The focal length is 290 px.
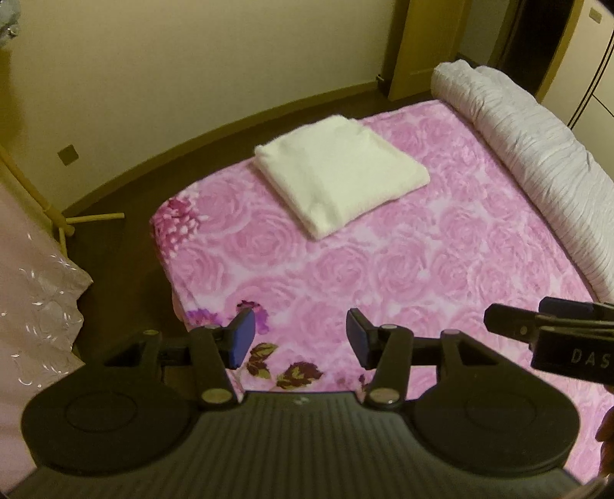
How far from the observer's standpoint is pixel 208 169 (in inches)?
53.15

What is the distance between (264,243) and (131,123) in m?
1.071

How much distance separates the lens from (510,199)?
602 millimetres

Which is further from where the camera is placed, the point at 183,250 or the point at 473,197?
the point at 473,197

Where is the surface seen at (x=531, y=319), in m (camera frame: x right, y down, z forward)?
(0.129, 0.041, 0.116)

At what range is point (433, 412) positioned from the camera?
0.166 feet

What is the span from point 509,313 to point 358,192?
0.399 m

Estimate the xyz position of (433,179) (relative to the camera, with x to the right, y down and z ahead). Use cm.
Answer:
(31.0, -15.3, 60.6)

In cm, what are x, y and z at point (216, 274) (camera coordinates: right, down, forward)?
(-13.9, 4.9, 46.2)

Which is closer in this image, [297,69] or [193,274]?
[193,274]

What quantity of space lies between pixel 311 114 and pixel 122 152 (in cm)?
108.2

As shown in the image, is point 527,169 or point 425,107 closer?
point 527,169

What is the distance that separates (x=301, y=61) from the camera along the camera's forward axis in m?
1.319

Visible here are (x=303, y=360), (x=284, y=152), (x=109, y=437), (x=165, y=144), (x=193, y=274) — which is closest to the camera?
(x=109, y=437)

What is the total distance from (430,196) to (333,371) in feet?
1.385

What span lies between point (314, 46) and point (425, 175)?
1.148m

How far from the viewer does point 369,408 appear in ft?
0.189

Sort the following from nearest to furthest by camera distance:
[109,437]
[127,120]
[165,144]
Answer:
[109,437], [127,120], [165,144]

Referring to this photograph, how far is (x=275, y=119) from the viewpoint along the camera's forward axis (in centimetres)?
155.4

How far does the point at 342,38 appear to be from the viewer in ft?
4.237

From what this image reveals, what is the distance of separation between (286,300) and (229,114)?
4.159ft

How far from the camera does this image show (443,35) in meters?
1.383

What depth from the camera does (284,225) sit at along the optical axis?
0.517 metres
